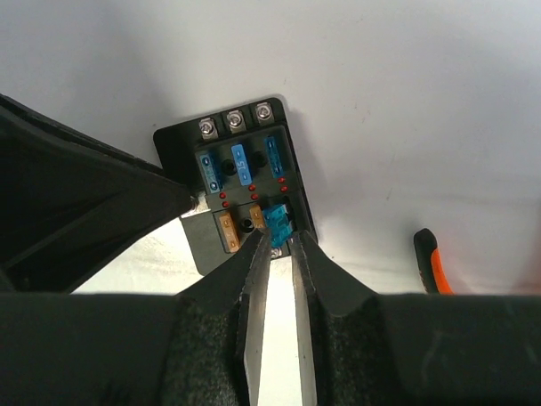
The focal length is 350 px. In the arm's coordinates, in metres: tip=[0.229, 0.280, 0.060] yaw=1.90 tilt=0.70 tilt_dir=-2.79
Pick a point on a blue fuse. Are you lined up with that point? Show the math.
Blue fuse: pixel (238, 151)
Going straight down, the gripper lands at: (277, 219)
Error right in the picture ≈ -0.018 m
Error up in the picture ≈ 0.034 m
Picture right, in the arm's axes = (cos(yaw), sin(yaw)) = (cos(1.90), sin(1.90)) = (-0.323, 0.946)
Picture up, in the arm's axes = (-sin(yaw), cos(yaw)) = (-0.946, -0.323)
Move = error right · picture right + error up · picture up = -0.018 · (-0.323, 0.946) + 0.034 · (-0.946, -0.323) = (-0.026, -0.028) m
Goal = tip + move = (0.229, 0.280) + (-0.026, -0.028) = (0.203, 0.252) m
Distance to move = √((-0.026)² + (-0.028)²) = 0.038 m
Lined up (within 0.02 m)? 0.038 ≥ 0.02, so no
